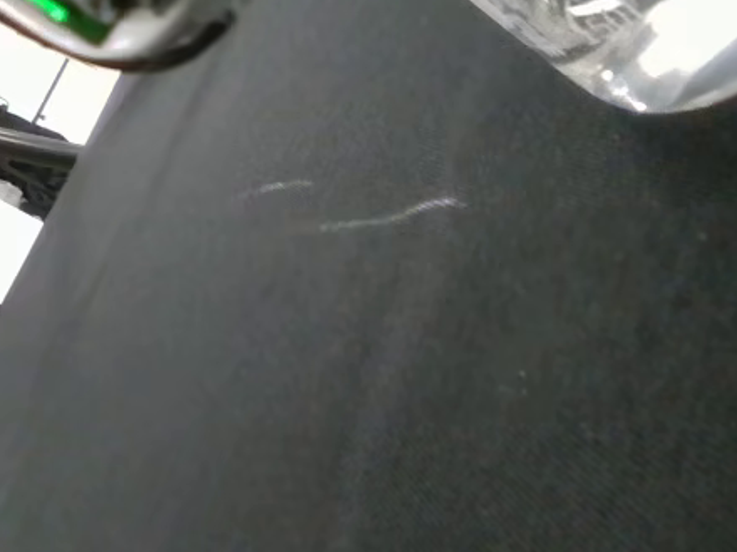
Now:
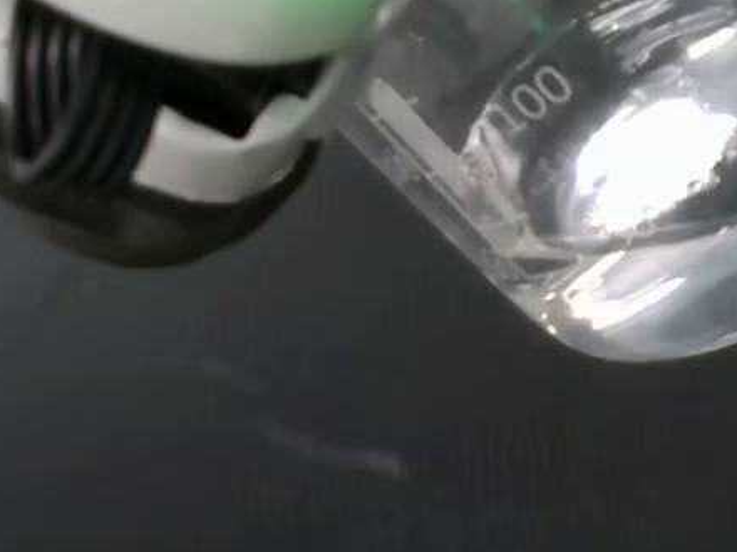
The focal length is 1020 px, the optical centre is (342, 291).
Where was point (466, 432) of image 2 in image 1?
[530, 118]
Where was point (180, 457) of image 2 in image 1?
[238, 304]
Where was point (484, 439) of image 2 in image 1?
[554, 114]
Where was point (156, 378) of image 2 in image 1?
[222, 230]
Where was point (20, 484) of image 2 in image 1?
[114, 395]
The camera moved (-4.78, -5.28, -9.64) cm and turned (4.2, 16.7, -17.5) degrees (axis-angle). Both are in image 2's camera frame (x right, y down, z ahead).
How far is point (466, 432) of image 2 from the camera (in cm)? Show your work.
Match in image 1: (530, 118)
Lens distortion: small
Without the rotation = (530, 118) rotated by (-4.2, -16.7, 17.5) degrees = (265, 214)
Parallax in y = 214 - 432 = -218 px
Pixels from centre = 214 - 291 = -77 px
Depth = (focal length * move down - pixels from centre * move ahead) / parallax = (1020 * (-5.28) - (-77) * (-9.64)) / (-218) = (-5385.6 - 742.28) / (-218) = -6127.88 / (-218) = 28.1 cm
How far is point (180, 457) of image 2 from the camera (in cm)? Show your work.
Match in image 1: (238, 304)
Lens distortion: small
Without the rotation = (238, 304) rotated by (-4.2, -16.7, 17.5) degrees = (-88, 300)
Parallax in x = -88 - 180 = -268 px
Pixels from centre = -88 - 342 = -430 px
Depth = (focal length * move right - pixels from centre * move ahead) / parallax = (1020 * (-4.78) - (-430) * (-9.64)) / (-268) = (-4875.6 - 4145.2) / (-268) = -9020.8 / (-268) = 33.7 cm
